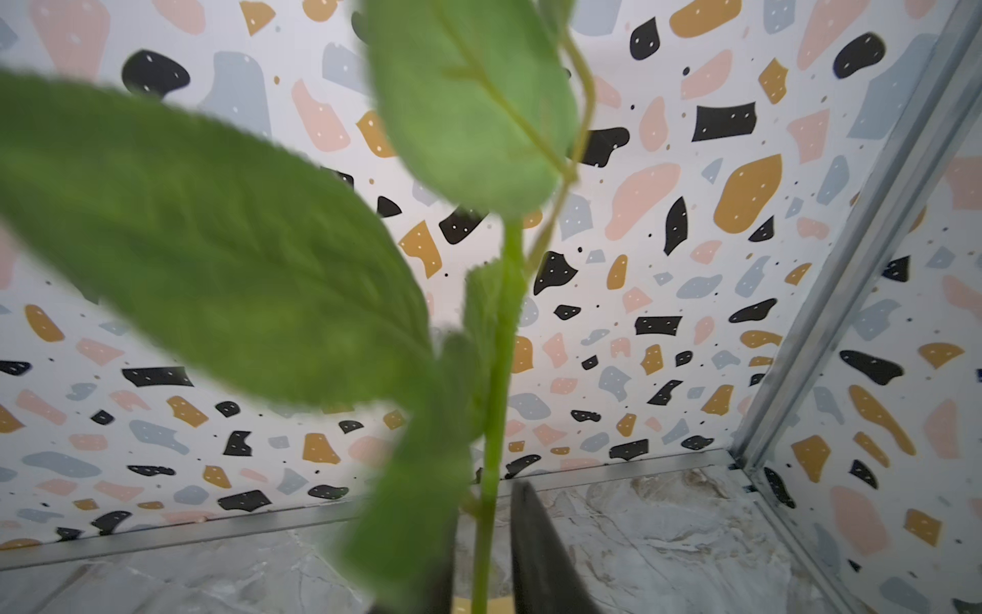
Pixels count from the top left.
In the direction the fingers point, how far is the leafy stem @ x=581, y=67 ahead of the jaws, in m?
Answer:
0.228 m ahead.
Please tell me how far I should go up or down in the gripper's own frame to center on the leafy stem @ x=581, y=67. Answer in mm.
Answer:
You'd move 120 mm up.
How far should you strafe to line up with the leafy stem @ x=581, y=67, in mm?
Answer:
67 mm to the right.
